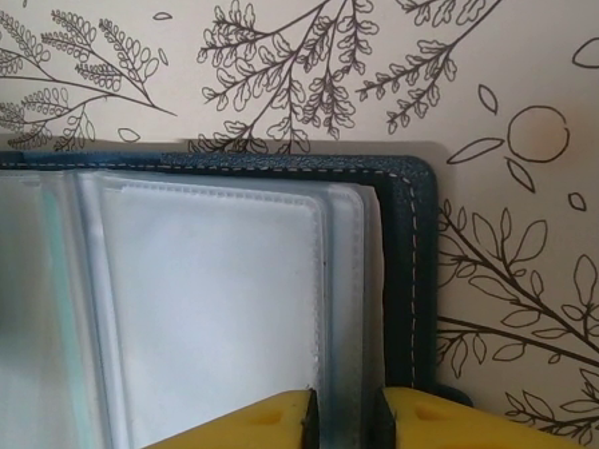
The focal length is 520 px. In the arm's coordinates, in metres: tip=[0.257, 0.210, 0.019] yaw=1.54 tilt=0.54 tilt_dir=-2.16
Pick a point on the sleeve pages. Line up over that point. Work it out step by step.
Sleeve pages: at (342, 294)
Spot straight below the gripper: (350, 412)
Offset right in the image ~ -0.001 m
Offset up in the image ~ 0.022 m
Image right, in the arm's axes = (cos(yaw), sin(yaw)) = (cos(1.54), sin(1.54)) = (0.031, 1.000)
Image up, in the arm's axes = (-sin(yaw), cos(yaw)) = (-1.000, 0.031)
Move = offset right * image right + offset up * image up = -0.001 * (0.031, 1.000) + 0.022 * (-1.000, 0.031) = (-0.022, 0.000) m
Target = tip + move = (0.257, 0.210) + (-0.022, 0.000) = (0.235, 0.210) m
Length of the move = sqrt((-0.022)**2 + 0.000**2) = 0.022 m
Lined up already (within 0.02 m)? 0.022 >= 0.02, so no
